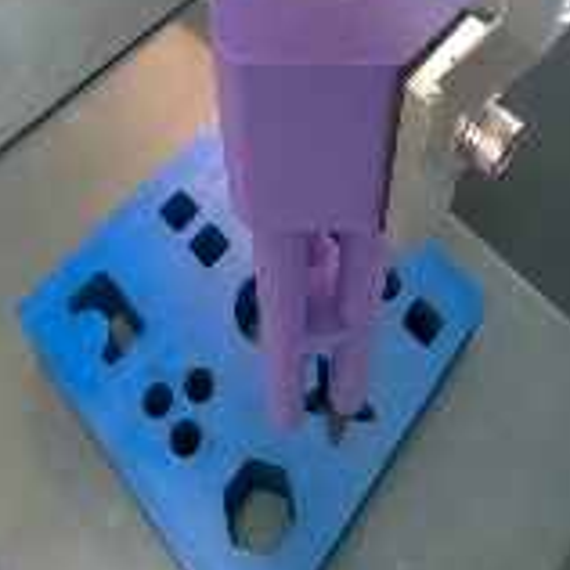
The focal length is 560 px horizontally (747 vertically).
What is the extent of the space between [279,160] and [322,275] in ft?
0.251

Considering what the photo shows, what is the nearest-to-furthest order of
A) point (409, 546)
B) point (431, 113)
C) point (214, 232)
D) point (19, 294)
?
point (431, 113)
point (409, 546)
point (214, 232)
point (19, 294)

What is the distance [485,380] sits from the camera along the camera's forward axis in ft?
1.367

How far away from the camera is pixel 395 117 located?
0.114 meters

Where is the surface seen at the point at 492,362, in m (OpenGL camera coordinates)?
(0.156, -0.044, -0.422)

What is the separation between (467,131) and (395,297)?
11.15 inches

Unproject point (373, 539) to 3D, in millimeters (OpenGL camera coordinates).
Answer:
(58, -125, -375)

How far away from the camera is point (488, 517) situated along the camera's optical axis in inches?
14.95

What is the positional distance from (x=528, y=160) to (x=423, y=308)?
118 millimetres

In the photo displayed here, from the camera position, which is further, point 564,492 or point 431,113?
point 564,492

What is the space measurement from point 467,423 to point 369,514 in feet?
0.286

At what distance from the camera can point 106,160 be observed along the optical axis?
49.3 cm

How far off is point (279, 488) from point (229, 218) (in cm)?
14.6

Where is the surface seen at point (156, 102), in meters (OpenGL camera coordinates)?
(-0.119, 0.127, -0.519)

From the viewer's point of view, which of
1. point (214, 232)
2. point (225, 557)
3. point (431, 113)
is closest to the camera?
point (431, 113)

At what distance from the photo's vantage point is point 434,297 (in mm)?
386

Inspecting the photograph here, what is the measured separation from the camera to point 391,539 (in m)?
0.375

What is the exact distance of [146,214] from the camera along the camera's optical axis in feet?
1.345

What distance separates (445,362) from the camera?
0.368 m

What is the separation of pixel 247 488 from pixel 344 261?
9.11 inches

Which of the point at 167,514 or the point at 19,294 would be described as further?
the point at 19,294

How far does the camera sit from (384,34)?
0.363ft

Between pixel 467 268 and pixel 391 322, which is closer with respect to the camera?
pixel 391 322
